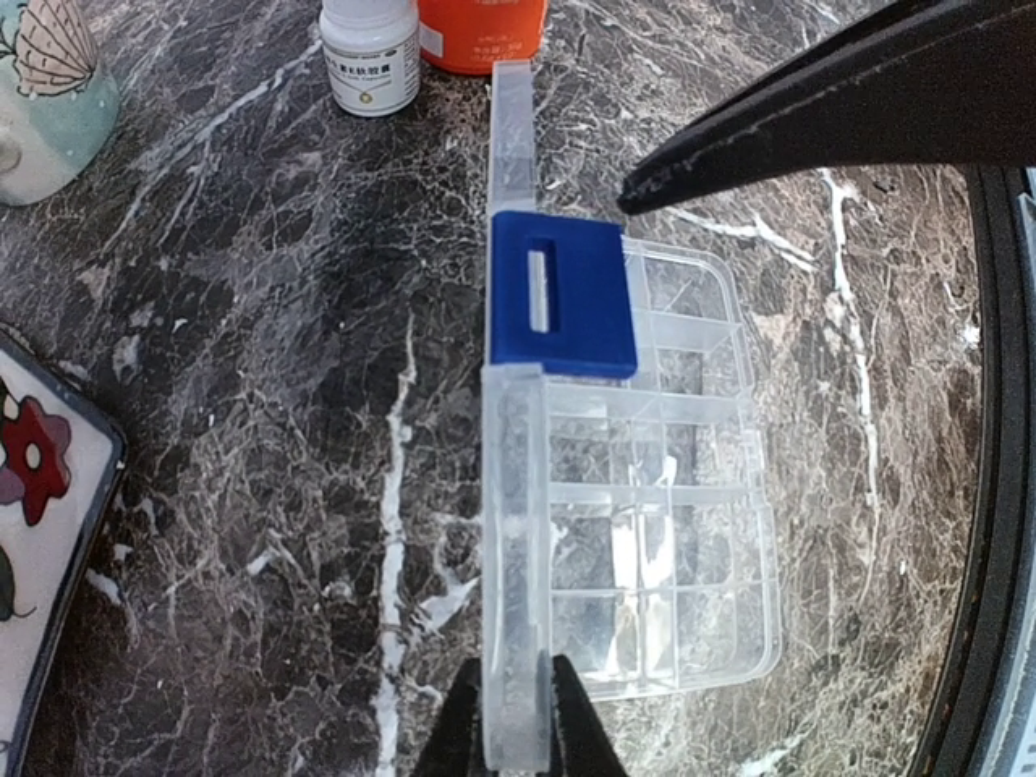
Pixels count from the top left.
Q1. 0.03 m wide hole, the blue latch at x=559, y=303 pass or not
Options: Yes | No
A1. Yes

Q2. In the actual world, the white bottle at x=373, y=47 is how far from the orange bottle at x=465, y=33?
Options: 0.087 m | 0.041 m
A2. 0.041 m

